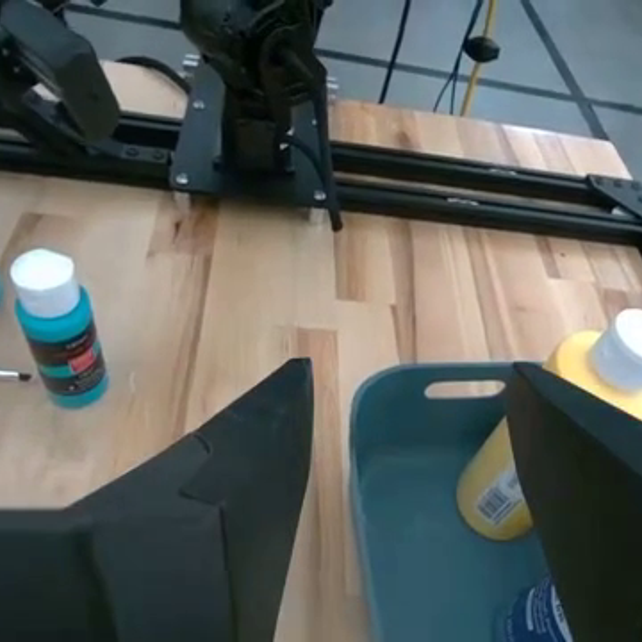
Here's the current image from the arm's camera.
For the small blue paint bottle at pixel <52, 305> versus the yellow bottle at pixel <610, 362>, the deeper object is the small blue paint bottle.
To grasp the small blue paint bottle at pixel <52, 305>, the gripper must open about 3.2cm.
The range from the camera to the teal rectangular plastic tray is 31.3cm.
